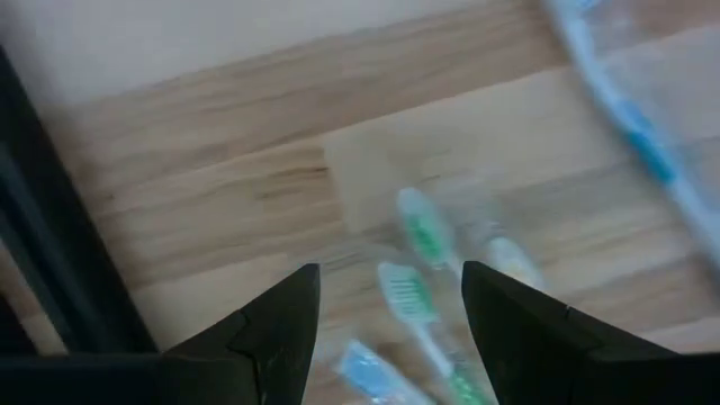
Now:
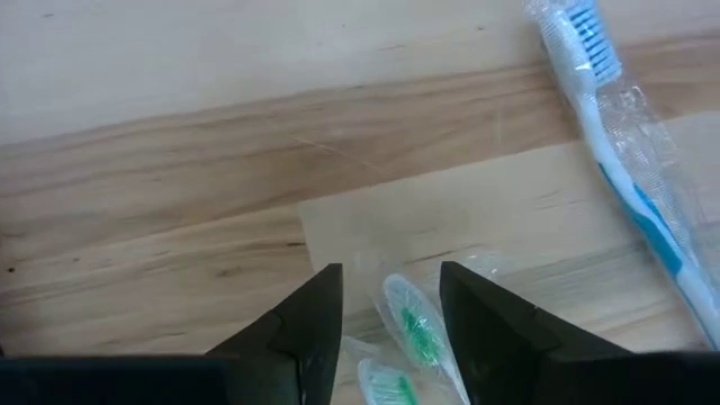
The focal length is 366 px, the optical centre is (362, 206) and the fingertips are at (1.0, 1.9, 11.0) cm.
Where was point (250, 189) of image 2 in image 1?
[281, 125]
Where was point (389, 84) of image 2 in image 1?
[390, 26]
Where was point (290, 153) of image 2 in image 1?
[311, 92]
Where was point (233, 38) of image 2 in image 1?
out of view
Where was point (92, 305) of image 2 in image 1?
[167, 223]
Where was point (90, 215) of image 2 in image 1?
[161, 151]
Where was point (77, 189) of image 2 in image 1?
[150, 131]
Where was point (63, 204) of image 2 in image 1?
[142, 143]
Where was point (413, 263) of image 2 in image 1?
[424, 182]
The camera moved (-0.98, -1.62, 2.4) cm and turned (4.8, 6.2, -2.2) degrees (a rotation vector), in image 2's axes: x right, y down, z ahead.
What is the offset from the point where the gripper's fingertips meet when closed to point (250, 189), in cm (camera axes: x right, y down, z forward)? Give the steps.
In image 1: (281, 125)
Lens distortion: small
Corrected for the turn = (281, 125) rotated by (-4.8, -6.2, 2.2) degrees = (243, 151)
Disparity in y = 151 − 189 = -38 px
Pixels from centre = 151 − 206 = -55 px
Depth = (focal length × move down − pixels from centre × move ahead) / disparity = (366 × (-1.62) − (-55) × 2.4) / (-38) = (-592.92 − (-132)) / (-38) = -460.92 / (-38) = 12.1 cm
Right of the camera = (x − centre x) × depth / focal length = (250 − 362) × 12.1 / 366 = -3.7 cm
Down from the camera = (y − centre y) × depth / focal length = (189 − 206) × 12.1 / 366 = -0.6 cm
Offset = (right, down, depth) − fingertips = (-3.7, -0.6, 12.1) − (1.0, 1.9, 11.0) = (-4.7, -2.5, 1.1) cm
Between the fingers? no
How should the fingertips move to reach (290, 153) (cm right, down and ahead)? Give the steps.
In image 1: (311, 92)
Lens distortion: small
Corrected for the turn = (311, 92) rotated by (-4.8, -6.2, 2.2) degrees = (275, 120)
Disparity in y = 120 − 153 = -33 px
Pixels from centre = 120 − 206 = -86 px
Depth = (focal length × move down − pixels from centre × move ahead) / disparity = (366 × (-1.62) − (-86) × 2.4) / (-33) = (-592.92 − (-206.4)) / (-33) = -386.52 / (-33) = 11.7 cm
Right of the camera = (x − centre x) × depth / focal length = (290 − 362) × 11.7 / 366 = -2.3 cm
Down from the camera = (y − centre y) × depth / focal length = (153 − 206) × 11.7 / 366 = -1.7 cm
Offset = (right, down, depth) − fingertips = (-2.3, -1.7, 11.7) − (1.0, 1.9, 11.0) = (-3.3, -3.6, 0.7) cm
Between the fingers? no
